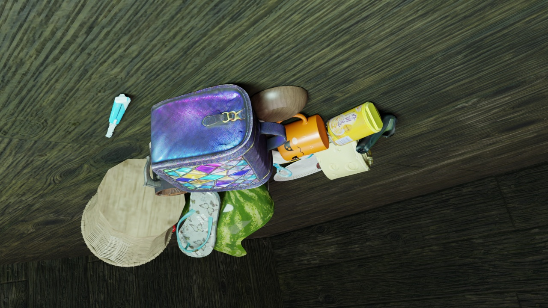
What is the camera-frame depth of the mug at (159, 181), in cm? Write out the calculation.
Opposite edges: (146, 156), (184, 193)
Physical size parallel to the image plane ≈ 10.9 cm
Size in pixels = sqrt((184 - 146)^2 + (193 - 156)^2) = 53 px
Focal length ≈ 390 px
Depth = focal length * physical size / size in pixels = 390 * 10.9 / 53 = 80.2 cm
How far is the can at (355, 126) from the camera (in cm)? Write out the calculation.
Opposite edges: (328, 134), (379, 113)
Physical size parallel to the image plane ≈ 11.9 cm
Size in pixels = sqrt((379 - 328)^2 + (134 - 113)^2) = 55 px
Depth = focal length * physical size / size in pixels = 390 * 11.9 / 55 = 84.4 cm
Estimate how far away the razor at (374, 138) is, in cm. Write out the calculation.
Opposite edges: (359, 153), (396, 116)
Physical size parallel to the image plane ≈ 11.7 cm
Size in pixels = sqrt((396 - 359)^2 + (153 - 116)^2) = 52 px
Depth = focal length * physical size / size in pixels = 390 * 11.7 / 52 = 87.8 cm
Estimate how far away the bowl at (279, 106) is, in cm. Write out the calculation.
Opposite edges: (253, 109), (308, 95)
Physical size parallel to the image plane ≈ 10.4 cm
Size in pixels = sqrt((308 - 253)^2 + (109 - 95)^2) = 57 px
Depth = focal length * physical size / size in pixels = 390 * 10.4 / 57 = 71.2 cm
